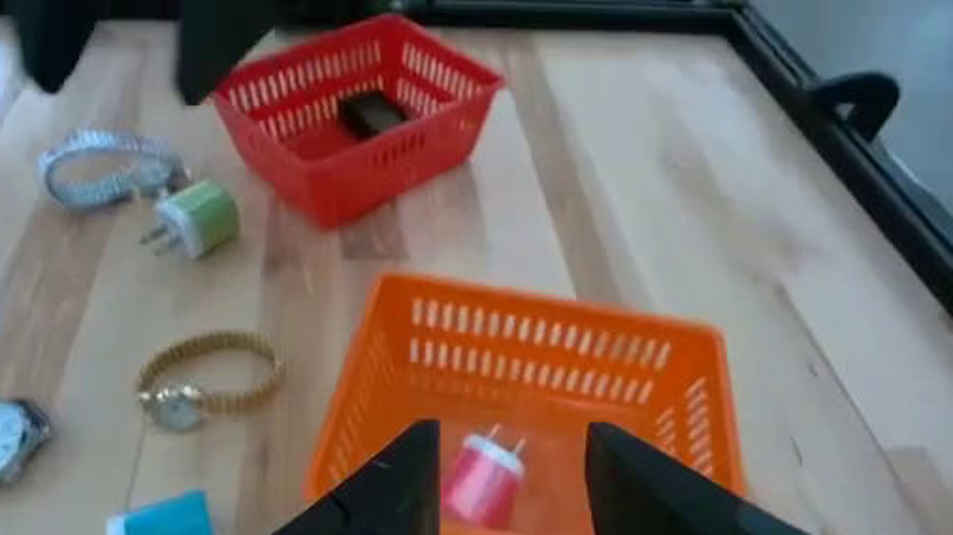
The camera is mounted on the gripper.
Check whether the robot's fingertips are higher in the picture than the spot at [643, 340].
No.

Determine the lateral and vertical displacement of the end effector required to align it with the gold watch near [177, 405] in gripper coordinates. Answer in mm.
It's 136 mm left and 67 mm down in the gripper's frame.

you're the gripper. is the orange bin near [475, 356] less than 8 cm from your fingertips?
No.

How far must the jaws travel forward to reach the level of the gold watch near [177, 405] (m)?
Around 0.150 m to go.

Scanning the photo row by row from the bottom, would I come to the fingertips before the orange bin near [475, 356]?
Yes.

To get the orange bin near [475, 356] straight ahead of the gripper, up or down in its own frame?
The gripper should go down.

